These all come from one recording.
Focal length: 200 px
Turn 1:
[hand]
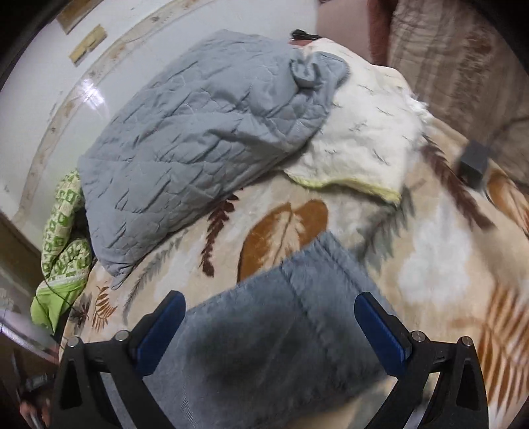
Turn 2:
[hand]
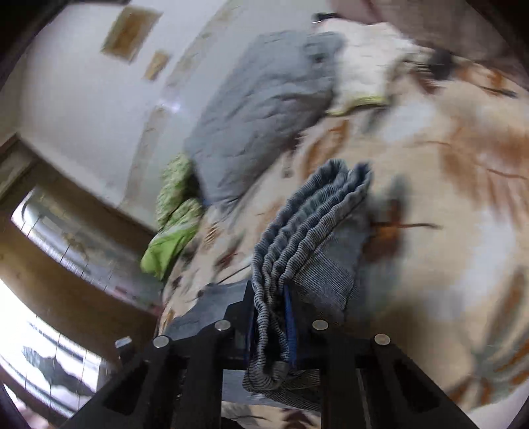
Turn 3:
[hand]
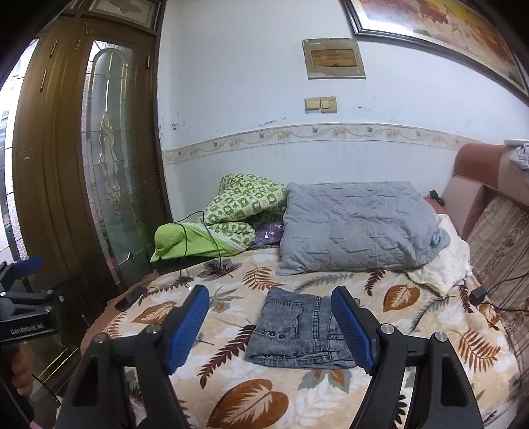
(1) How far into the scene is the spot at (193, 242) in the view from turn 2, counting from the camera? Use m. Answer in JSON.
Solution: {"answer_m": 0.825}
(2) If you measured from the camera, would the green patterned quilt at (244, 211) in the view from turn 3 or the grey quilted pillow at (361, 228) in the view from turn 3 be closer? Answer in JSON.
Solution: {"answer": "grey quilted pillow"}
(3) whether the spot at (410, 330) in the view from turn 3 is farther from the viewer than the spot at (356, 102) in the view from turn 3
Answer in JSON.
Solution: {"answer": false}
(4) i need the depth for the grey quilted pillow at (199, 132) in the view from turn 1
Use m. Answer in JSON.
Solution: {"answer_m": 0.258}
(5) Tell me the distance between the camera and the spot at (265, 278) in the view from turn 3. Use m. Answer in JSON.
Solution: {"answer_m": 0.707}
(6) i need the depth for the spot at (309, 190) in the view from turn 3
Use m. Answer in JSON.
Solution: {"answer_m": 0.826}
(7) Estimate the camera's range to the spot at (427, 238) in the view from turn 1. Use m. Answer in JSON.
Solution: {"answer_m": 0.164}
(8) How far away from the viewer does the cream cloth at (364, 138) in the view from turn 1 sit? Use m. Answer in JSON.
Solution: {"answer_m": 0.212}
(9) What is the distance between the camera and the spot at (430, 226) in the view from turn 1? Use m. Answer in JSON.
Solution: {"answer_m": 0.169}
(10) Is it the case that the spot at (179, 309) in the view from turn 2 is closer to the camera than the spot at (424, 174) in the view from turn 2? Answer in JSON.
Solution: {"answer": false}
